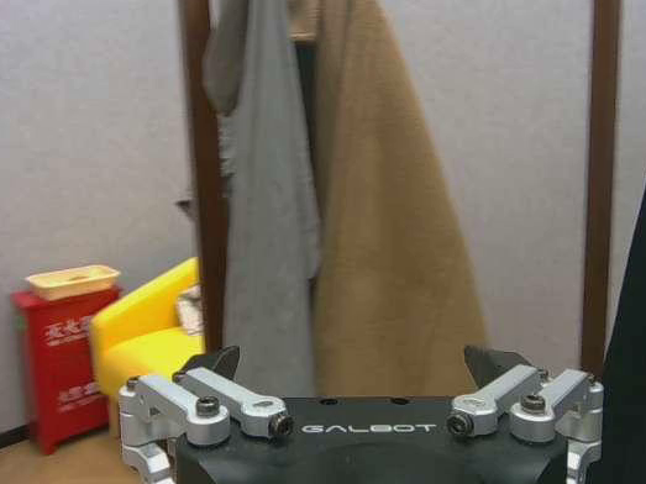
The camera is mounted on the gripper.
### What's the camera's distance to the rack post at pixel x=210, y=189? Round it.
2 feet

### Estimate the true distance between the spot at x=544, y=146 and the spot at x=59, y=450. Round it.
7 feet

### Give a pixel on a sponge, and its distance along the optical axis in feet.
no sponge in view

